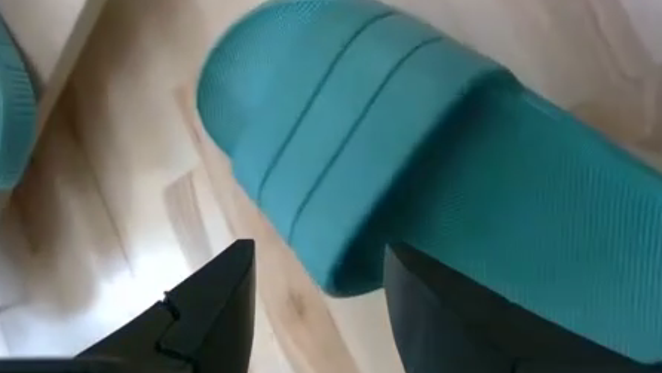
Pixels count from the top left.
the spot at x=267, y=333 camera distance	29 cm
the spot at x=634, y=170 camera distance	17 cm
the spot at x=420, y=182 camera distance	19 cm
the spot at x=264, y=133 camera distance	21 cm
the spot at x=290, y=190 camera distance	20 cm
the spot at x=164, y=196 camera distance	31 cm
